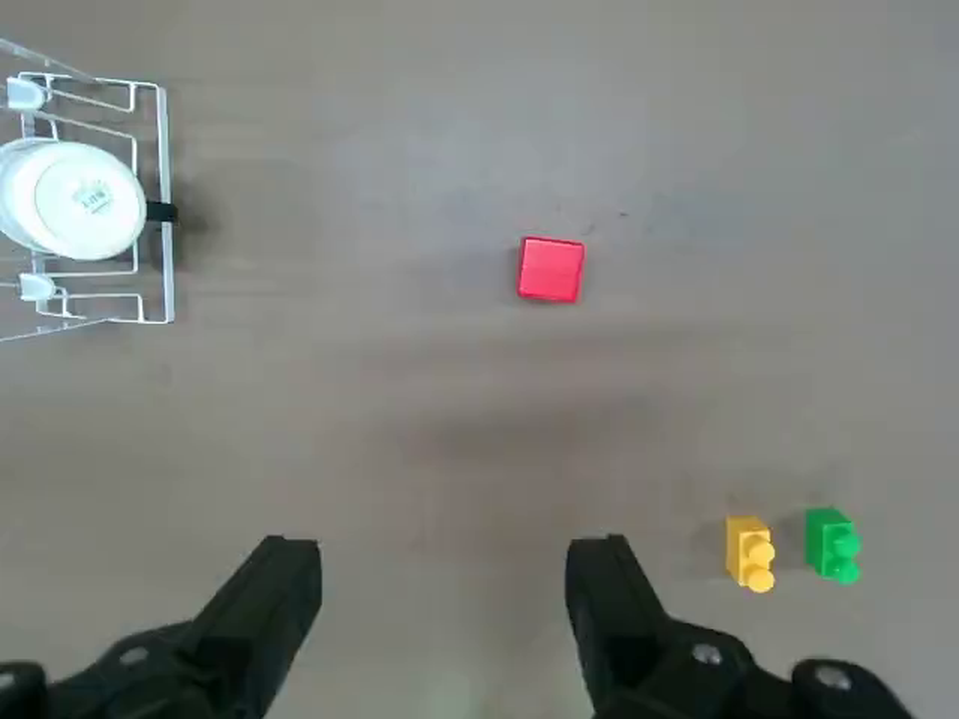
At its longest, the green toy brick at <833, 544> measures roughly 7.3 cm.
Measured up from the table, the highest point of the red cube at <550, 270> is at 8.8 cm.
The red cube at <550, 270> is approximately 5.4 cm in width.
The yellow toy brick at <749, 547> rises 4.9 cm from the table.
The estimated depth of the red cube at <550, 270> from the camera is 49.7 cm.
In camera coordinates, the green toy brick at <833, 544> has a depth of 58.4 cm.
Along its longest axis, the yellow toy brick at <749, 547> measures 7.1 cm.
